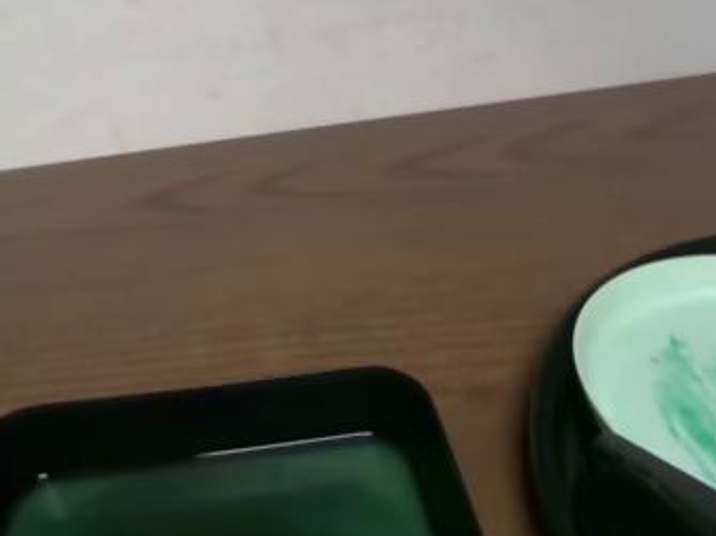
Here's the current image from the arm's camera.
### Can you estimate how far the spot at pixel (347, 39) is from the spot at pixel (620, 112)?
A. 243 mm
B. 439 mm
A. 243 mm

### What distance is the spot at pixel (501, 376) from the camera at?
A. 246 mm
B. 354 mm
B. 354 mm

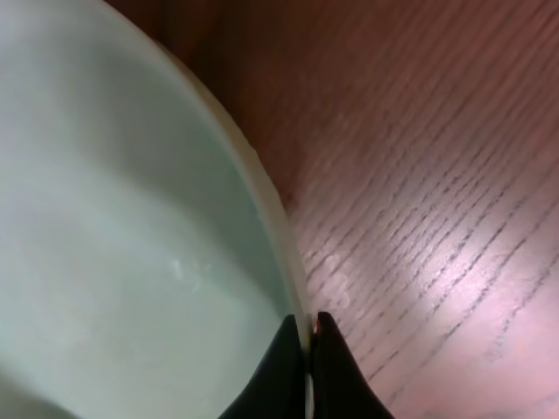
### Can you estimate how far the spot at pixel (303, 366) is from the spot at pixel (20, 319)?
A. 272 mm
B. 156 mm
B. 156 mm

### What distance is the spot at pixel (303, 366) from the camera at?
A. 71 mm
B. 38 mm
A. 71 mm

